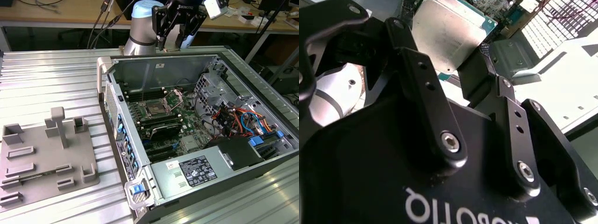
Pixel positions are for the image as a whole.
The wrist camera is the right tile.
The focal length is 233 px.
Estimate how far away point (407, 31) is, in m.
0.12
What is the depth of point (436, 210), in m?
0.06
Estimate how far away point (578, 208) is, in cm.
8.7
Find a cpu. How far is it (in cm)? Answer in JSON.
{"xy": [451, 37], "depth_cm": 15.1}
